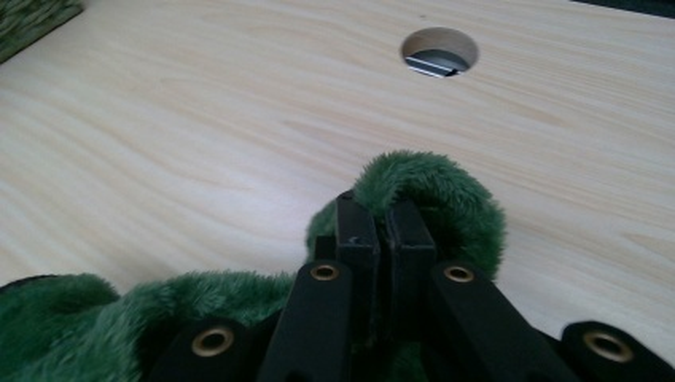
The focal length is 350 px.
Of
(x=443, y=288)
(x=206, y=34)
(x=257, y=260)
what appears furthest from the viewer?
(x=206, y=34)

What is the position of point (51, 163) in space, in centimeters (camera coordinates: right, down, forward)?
(-17.0, -1.7, 20.4)

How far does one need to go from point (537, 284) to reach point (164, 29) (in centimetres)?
29.5

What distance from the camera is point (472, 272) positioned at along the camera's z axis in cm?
7.2

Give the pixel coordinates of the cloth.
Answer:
(444, 198)

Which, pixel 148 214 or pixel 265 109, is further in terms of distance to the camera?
pixel 265 109

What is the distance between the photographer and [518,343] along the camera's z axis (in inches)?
2.08

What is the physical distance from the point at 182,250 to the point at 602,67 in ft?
0.838

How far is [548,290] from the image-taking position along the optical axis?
0.143 metres

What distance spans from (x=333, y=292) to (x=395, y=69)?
0.183 m

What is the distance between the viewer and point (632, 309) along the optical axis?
137mm

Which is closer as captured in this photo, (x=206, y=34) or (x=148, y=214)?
(x=148, y=214)

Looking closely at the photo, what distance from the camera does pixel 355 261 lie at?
7.9 centimetres

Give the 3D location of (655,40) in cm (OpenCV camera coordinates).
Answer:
(19.3, -9.2, 20.9)

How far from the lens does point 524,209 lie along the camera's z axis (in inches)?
6.37

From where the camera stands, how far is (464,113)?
0.635 ft

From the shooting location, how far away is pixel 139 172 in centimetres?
19.4

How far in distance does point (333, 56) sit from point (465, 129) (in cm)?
9.9
